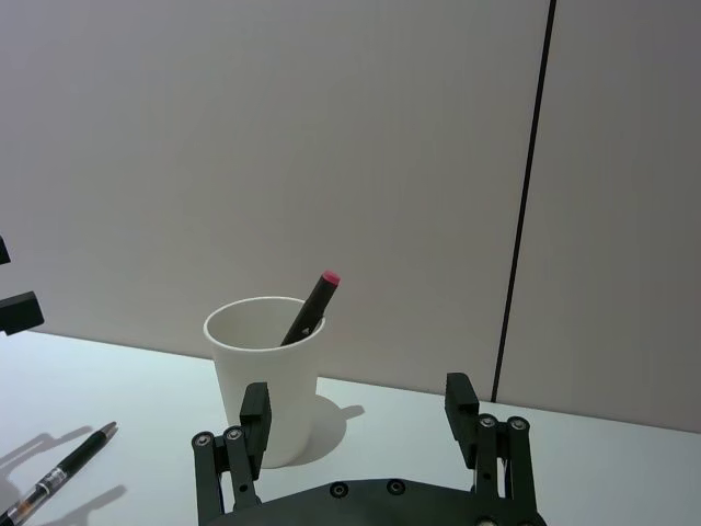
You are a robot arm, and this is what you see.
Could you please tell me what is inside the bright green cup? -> The cup is actually white, and it holds a dark pen or marker with a reddish end.
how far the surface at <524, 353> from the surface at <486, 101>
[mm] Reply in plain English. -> I get 219mm.
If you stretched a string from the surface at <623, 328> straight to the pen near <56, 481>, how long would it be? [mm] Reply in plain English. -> 459mm or so.
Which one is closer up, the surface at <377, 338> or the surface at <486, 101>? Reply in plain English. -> It's the surface at <486, 101>.
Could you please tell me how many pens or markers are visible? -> Two.
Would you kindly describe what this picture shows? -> A white cup holding a dark marker with a reddish end stands on a white surface near a pale wall, with a pen lying to the left and black gripper fingers in the foreground.
